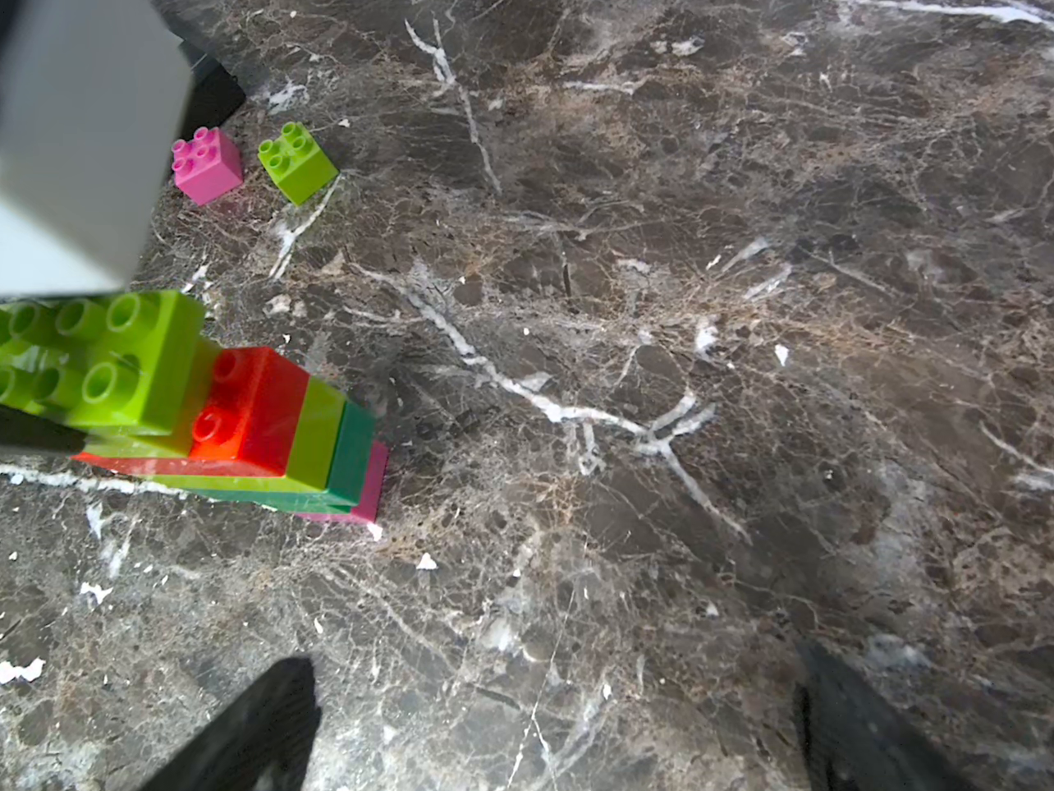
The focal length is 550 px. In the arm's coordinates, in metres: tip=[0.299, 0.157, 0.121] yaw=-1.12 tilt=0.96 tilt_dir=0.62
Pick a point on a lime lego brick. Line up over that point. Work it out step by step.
Lime lego brick: at (298, 167)
Going straight down, the gripper lands at: (629, 675)
Offset right in the image ≈ -0.171 m
Offset up in the image ≈ 0.236 m
Image right, in the arm's axes = (cos(yaw), sin(yaw)) = (cos(-1.12), sin(-1.12)) = (0.436, -0.900)
Image up, in the arm's axes = (-sin(yaw), cos(yaw)) = (0.900, 0.436)
Move = offset right × image right + offset up × image up = -0.171 × (0.436, -0.900) + 0.236 × (0.900, 0.436) = (0.138, 0.257) m
Target = tip + move = (0.299, 0.157) + (0.138, 0.257) = (0.437, 0.414) m
Distance to move = √(0.138² + 0.257²) = 0.292 m
Already lined up (within 0.02 m)? 0.292 ≥ 0.02, so no
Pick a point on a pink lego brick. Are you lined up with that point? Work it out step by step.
Pink lego brick: at (205, 163)
Going straight down, the gripper lands at: (629, 675)
Offset right in the image ≈ -0.239 m
Offset up in the image ≈ 0.253 m
Image right, in the arm's axes = (cos(yaw), sin(yaw)) = (cos(-1.12), sin(-1.12)) = (0.436, -0.900)
Image up, in the arm's axes = (-sin(yaw), cos(yaw)) = (0.900, 0.436)
Move = offset right × image right + offset up × image up = -0.239 × (0.436, -0.900) + 0.253 × (0.900, 0.436) = (0.123, 0.325) m
Target = tip + move = (0.299, 0.157) + (0.123, 0.325) = (0.422, 0.482) m
Distance to move = √(0.123² + 0.325²) = 0.347 m
Lined up (within 0.02 m)? 0.347 ≥ 0.02, so no
